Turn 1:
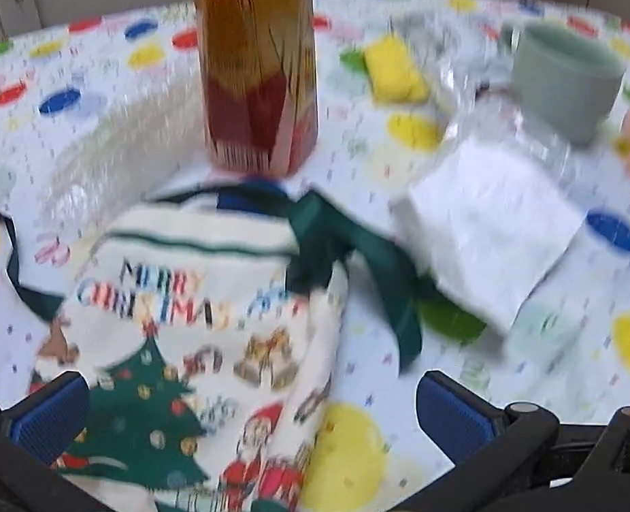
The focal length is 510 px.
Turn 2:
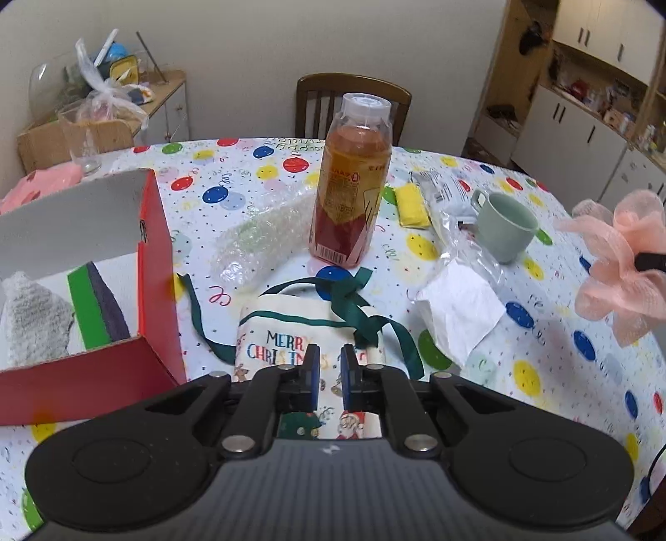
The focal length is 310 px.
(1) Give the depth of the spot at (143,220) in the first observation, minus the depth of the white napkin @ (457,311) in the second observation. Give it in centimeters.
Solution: -5.5 cm
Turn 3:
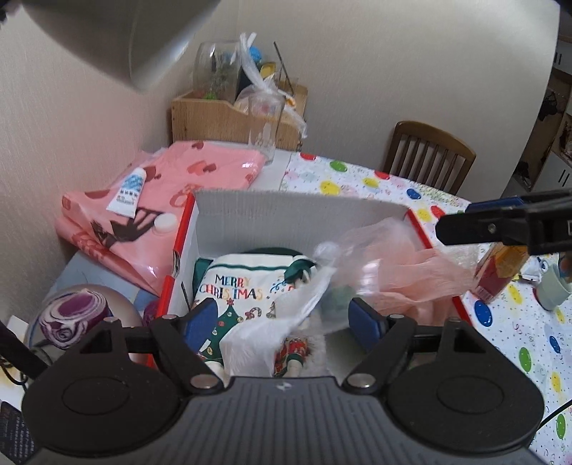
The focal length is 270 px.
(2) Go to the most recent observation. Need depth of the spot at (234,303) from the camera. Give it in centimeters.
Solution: 27.3 cm
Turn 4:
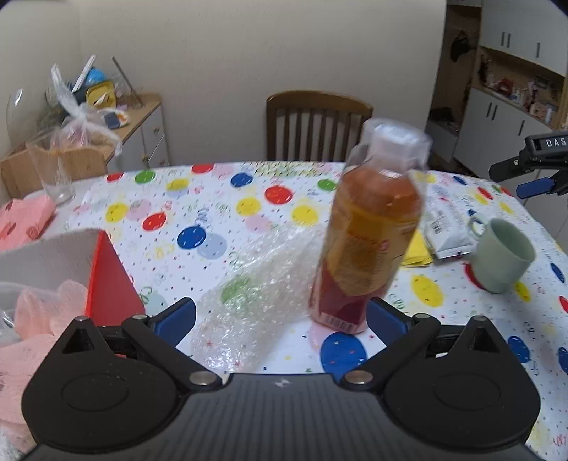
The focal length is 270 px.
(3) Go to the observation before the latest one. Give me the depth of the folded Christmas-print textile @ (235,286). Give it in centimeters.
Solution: 28.6 cm
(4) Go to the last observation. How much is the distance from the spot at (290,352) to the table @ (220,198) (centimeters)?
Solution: 26.6 cm
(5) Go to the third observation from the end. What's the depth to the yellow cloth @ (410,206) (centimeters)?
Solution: 44.4 cm
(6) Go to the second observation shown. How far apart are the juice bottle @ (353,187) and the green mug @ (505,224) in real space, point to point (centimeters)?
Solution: 22.2 cm
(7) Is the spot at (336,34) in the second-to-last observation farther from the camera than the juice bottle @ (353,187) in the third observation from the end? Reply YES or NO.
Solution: YES
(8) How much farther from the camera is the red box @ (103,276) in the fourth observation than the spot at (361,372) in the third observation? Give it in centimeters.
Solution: 9.6 cm
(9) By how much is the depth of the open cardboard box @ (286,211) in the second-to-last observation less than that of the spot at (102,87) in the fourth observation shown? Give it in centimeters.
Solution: 29.4 cm
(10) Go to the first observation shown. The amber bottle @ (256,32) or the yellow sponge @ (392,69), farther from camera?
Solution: the yellow sponge
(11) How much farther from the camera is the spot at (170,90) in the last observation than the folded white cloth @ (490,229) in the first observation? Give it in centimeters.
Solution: 63.6 cm
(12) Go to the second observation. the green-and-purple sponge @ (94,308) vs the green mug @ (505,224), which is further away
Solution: the green mug
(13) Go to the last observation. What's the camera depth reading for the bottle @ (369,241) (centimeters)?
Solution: 17.0 cm
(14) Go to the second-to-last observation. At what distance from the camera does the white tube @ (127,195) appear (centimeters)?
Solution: 40.6 cm
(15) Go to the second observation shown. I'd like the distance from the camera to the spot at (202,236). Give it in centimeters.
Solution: 37.3 cm
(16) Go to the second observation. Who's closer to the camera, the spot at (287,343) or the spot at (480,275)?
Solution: the spot at (287,343)
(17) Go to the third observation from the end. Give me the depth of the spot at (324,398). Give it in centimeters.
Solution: 24.3 cm
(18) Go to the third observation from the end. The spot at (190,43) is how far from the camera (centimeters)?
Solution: 82.3 cm
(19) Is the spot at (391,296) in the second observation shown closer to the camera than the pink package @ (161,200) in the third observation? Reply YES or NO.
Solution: YES
